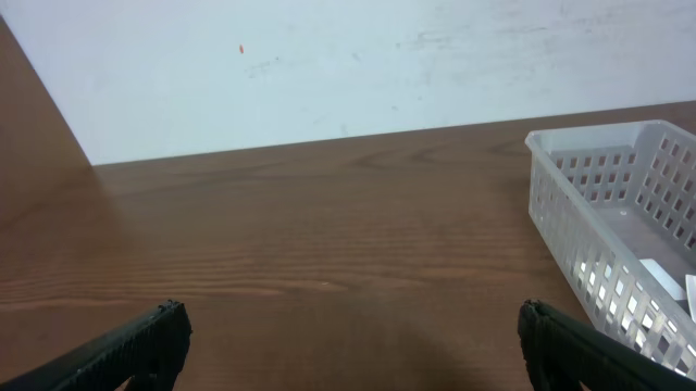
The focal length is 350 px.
Input: Report the depth value at the surface at [651, 19]. Give it in m. Return JSON.
Output: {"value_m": 0.494}
Input: Do you think the surface at [264, 299] or the surface at [298, 212] is closer to the camera? Return JSON.
Output: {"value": "surface at [264, 299]"}
Input: How far off is the surface at [37, 275] from the surface at [383, 82], in m? Return JSON.
Output: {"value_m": 0.512}
Input: What depth does the camera see the surface at [37, 275] at, in m? Return JSON.
Output: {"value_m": 0.398}
Input: how far away is the surface at [435, 327] from the camera in this shot
Give it in m. Return JSON.
Output: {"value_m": 0.279}
Input: How far does the surface at [435, 327] sit from the surface at [546, 122], in m? Return JSON.
Output: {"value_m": 0.443}
Input: How far off is the surface at [383, 82] from whoever took this picture, in m? Return JSON.
Output: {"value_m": 0.552}
